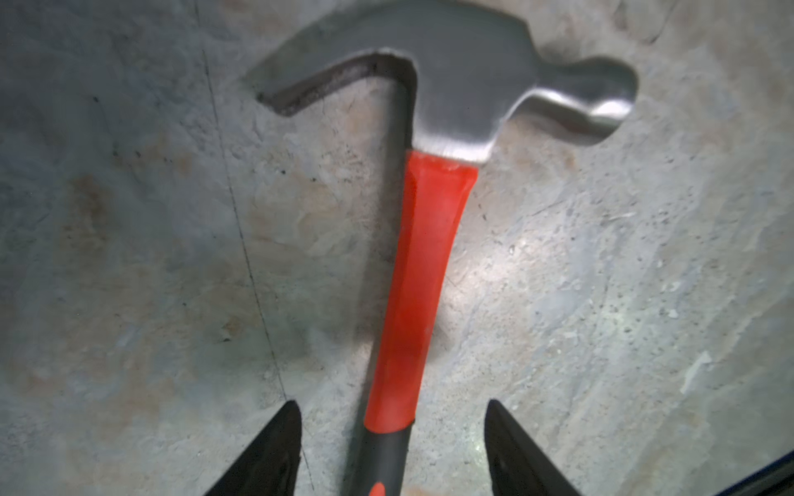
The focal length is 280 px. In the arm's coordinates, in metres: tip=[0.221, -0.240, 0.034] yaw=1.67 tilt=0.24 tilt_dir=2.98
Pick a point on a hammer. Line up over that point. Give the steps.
Hammer: pixel (459, 52)
Spot straight below the gripper: (390, 395)
Error right in the image ≈ 0.019 m
Error up in the image ≈ 0.105 m
Image right, in the arm's axes = (cos(yaw), sin(yaw)) = (cos(1.67), sin(1.67)) = (-0.099, 0.995)
Image up, in the arm's axes = (-sin(yaw), cos(yaw)) = (-0.995, -0.099)
Move = error right × image right + error up × image up = 0.019 × (-0.099, 0.995) + 0.105 × (-0.995, -0.099) = (-0.106, 0.009) m
New position = tip + move = (0.221, -0.240) + (-0.106, 0.009) = (0.115, -0.231) m
Length of the move = √((-0.106)² + 0.009²) = 0.106 m
Lined up to begin with (within 0.02 m)? 0.106 ≥ 0.02, so no
